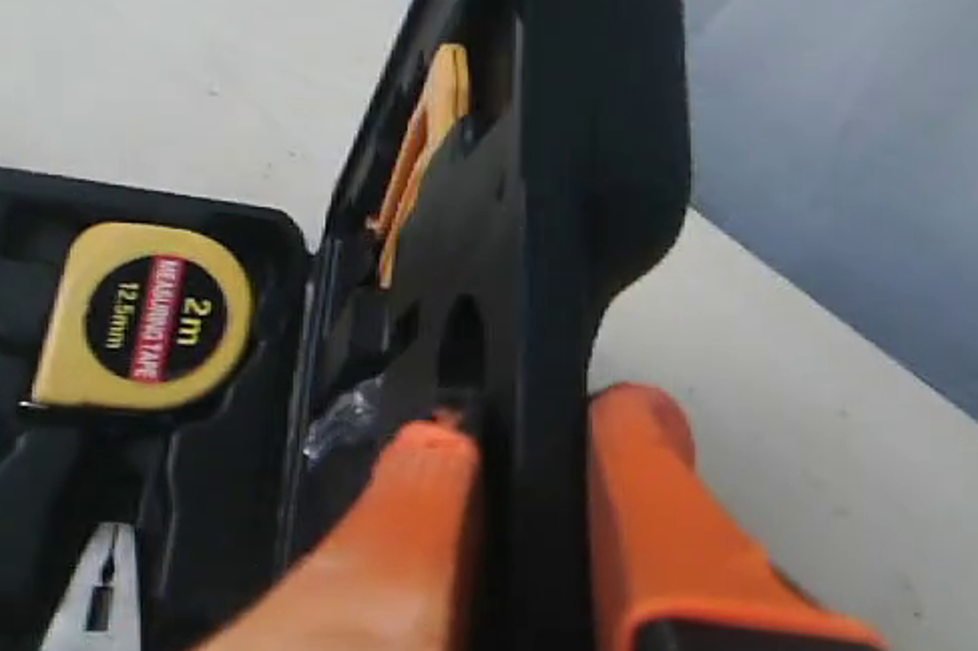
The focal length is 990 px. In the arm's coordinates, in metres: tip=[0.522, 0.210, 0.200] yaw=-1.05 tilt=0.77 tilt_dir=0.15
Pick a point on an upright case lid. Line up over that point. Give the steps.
Upright case lid: at (595, 63)
Spot straight below the gripper: (300, 520)
Offset right in the picture ≈ -0.001 m
Offset up in the picture ≈ 0.045 m
Picture right, in the arm's axes = (cos(yaw), sin(yaw)) = (cos(-1.05), sin(-1.05)) = (0.498, -0.867)
Picture up, in the arm's axes = (-sin(yaw), cos(yaw)) = (0.867, 0.498)
Move = offset right × picture right + offset up × picture up = -0.001 × (0.498, -0.867) + 0.045 × (0.867, 0.498) = (0.039, 0.023) m
New position = tip + move = (0.522, 0.210) + (0.039, 0.023) = (0.561, 0.233) m
Length of the move = √(0.039² + 0.023²) = 0.045 m
Lined up to begin with (within 0.02 m)? 0.045 ≥ 0.02, so no
